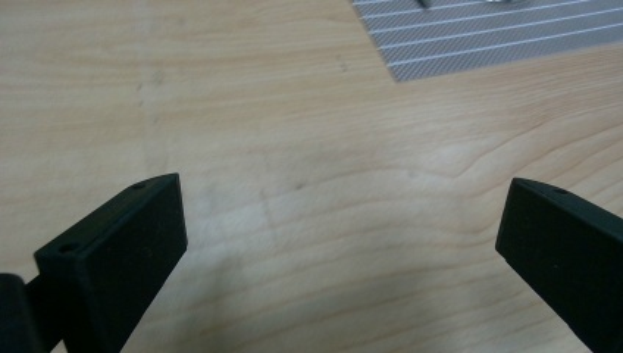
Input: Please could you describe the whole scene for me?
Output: The camera looks down at a mostly bare, light wood-grain tabletop, with two black gripper jaws at the left and right edges. A grey woven mat with pale stripes lies at the top right. Small parts of a dark item and a shiny item on it are just visible at the top edge of the picture.
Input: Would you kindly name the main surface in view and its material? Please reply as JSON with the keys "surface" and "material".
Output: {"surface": "tabletop", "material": "light wood or wood-effect"}
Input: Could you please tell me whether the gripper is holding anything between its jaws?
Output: No, it isn't holding anything.
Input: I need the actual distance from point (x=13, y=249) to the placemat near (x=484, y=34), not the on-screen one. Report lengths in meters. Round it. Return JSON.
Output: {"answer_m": 0.24}
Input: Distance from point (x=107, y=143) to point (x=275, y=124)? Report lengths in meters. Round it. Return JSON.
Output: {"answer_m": 0.07}
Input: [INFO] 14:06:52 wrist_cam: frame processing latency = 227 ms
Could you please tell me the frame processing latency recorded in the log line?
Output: The recorded frame processing latency is 227 ms.
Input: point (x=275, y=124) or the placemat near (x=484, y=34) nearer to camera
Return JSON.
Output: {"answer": "point (x=275, y=124)"}
